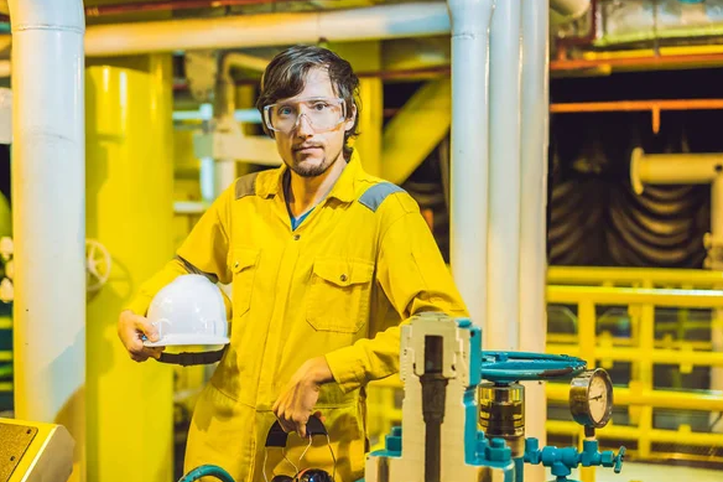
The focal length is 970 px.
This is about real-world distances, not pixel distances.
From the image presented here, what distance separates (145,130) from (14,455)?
2127 mm

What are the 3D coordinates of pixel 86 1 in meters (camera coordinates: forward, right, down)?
(4.59, -1.30, -1.13)

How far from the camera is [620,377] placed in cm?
857

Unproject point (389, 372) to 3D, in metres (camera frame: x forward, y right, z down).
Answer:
(2.14, 0.06, 0.29)

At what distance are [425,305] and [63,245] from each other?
59.2 inches

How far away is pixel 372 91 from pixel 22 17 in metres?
3.18

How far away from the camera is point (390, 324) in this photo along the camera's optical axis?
7.94ft

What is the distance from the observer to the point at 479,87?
3371 mm

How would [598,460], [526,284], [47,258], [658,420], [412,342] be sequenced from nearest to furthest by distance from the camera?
[412,342]
[598,460]
[47,258]
[526,284]
[658,420]

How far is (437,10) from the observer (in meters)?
3.65

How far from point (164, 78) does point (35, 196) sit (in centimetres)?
137

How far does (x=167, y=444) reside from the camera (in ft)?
14.2

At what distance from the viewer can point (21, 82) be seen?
10.3 feet

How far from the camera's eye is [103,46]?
13.5 feet

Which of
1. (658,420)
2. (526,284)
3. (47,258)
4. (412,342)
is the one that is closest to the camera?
(412,342)

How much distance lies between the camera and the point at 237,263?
2.42 m

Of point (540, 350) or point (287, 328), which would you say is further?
point (540, 350)

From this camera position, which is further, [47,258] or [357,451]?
[47,258]

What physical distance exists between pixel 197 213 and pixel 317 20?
2437 mm

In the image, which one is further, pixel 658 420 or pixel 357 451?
pixel 658 420

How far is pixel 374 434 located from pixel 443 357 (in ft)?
13.6

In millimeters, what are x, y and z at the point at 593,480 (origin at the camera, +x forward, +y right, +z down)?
(3939, 939, 966)

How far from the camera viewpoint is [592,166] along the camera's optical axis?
956 centimetres
